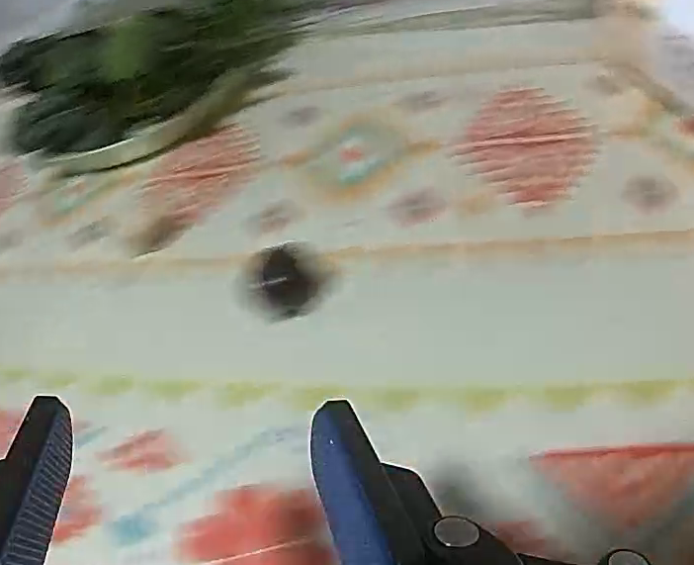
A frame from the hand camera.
Operator: Please report the distance between the lens and the spot at (364, 350).
Robot: 23.3 cm
Operator: Find out if the spot at (82, 401) is farther than 10 cm from the camera
Robot: yep
Operator: As seen in the photo, which lies farther from the camera: the spot at (418, 511) or the spot at (565, 171)?
Robot: the spot at (565, 171)
Operator: Could you estimate how far the spot at (690, 293) is from the camera?
Robot: 21.4 cm
Operator: What's the 3D distance the spot at (690, 293) to the spot at (364, 350)?
Robot: 13.5 cm
Operator: The spot at (194, 77) — depth?
Robot: 33.9 cm
Operator: Given 14 cm, is the spot at (561, 266) nearer the camera than that?
Robot: nope
